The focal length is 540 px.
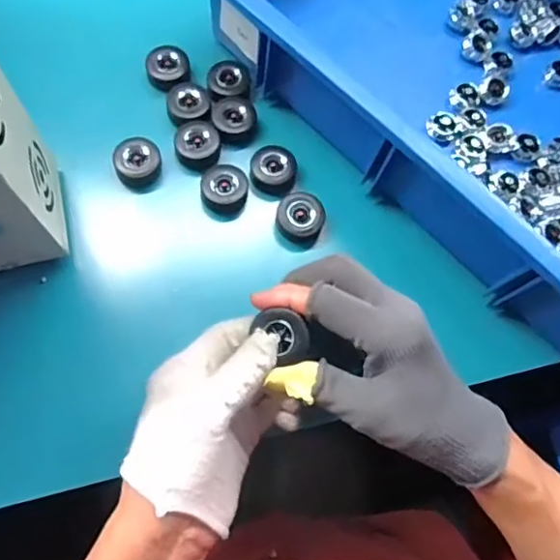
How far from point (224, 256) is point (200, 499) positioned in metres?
0.473

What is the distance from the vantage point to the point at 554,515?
1.124ft

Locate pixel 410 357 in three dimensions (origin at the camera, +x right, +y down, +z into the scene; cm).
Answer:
(7.4, 4.4, 31.7)

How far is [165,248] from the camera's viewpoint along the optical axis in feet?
2.344

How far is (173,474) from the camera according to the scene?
288 millimetres

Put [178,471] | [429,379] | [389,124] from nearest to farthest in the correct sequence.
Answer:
[178,471], [429,379], [389,124]

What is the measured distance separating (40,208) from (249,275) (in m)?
0.421

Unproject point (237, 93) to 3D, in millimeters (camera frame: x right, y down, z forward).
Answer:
(-37, -159, 456)

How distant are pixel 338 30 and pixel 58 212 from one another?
0.321 meters

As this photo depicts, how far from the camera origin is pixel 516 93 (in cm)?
50.1

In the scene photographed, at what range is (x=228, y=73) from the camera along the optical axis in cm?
45.6

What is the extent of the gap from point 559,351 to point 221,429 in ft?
0.891

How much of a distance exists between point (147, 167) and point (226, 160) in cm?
7.0

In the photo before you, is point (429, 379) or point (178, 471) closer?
point (178, 471)

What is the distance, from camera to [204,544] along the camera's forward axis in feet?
0.995

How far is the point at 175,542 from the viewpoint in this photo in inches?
11.60

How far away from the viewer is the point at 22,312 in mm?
608

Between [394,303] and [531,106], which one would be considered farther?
[531,106]

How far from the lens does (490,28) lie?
1.643ft

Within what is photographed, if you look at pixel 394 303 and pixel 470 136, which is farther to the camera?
pixel 470 136

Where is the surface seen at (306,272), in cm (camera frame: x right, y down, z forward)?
(1.6, -0.5, 34.3)

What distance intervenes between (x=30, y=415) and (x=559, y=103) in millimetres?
640

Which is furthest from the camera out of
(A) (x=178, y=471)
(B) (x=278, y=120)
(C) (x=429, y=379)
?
(B) (x=278, y=120)
